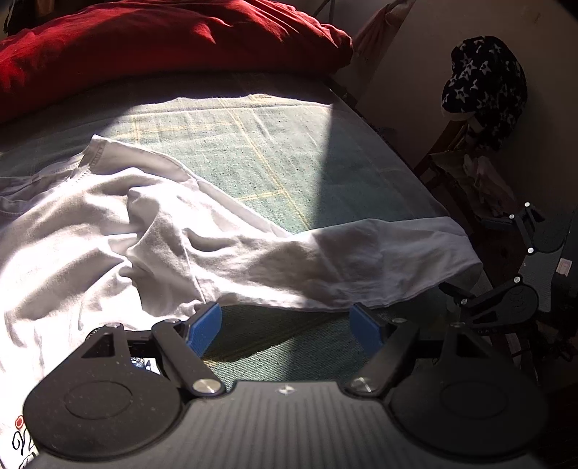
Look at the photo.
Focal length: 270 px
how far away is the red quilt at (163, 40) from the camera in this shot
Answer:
Around 0.336m.
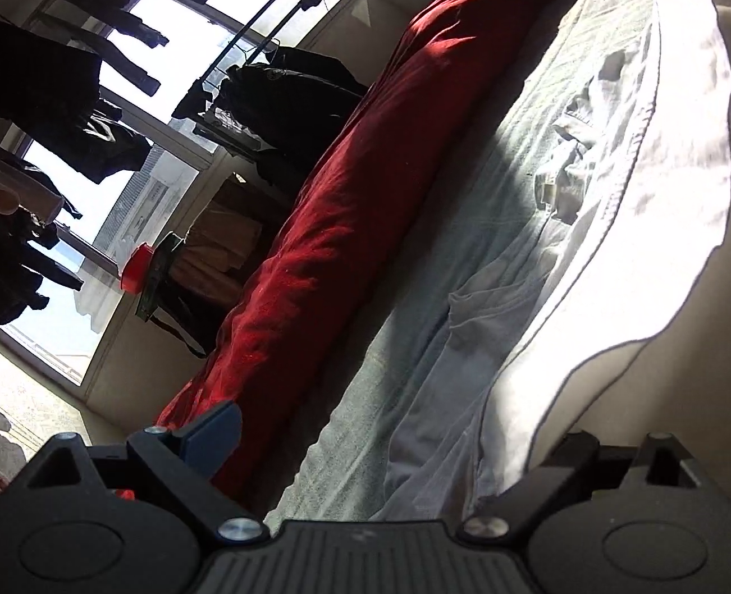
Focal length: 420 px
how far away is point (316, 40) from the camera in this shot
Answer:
Around 2.145m.
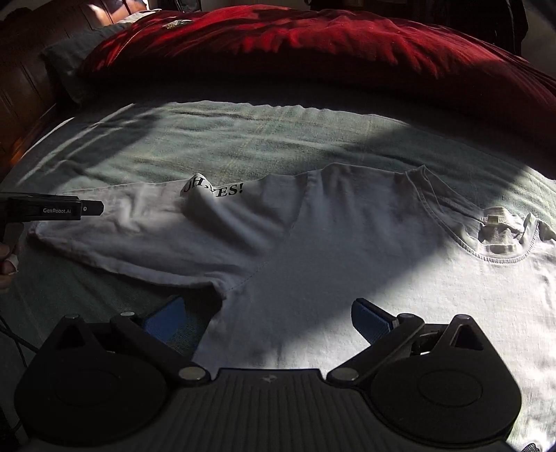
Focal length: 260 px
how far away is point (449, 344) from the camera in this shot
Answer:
Around 0.061m.
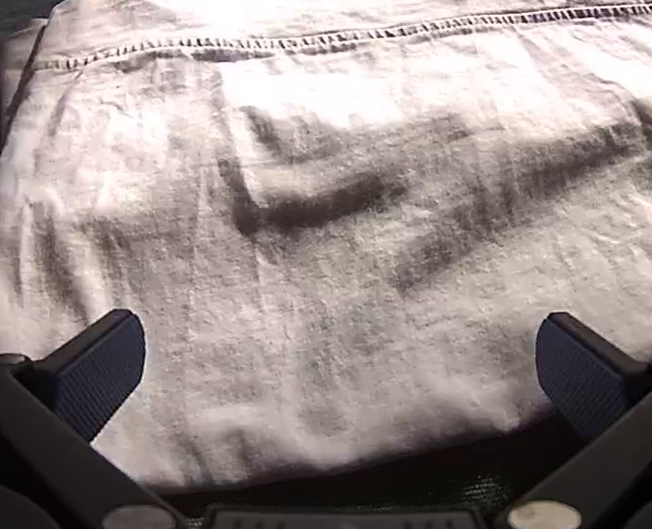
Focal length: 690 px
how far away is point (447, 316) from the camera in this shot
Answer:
Around 0.201m.
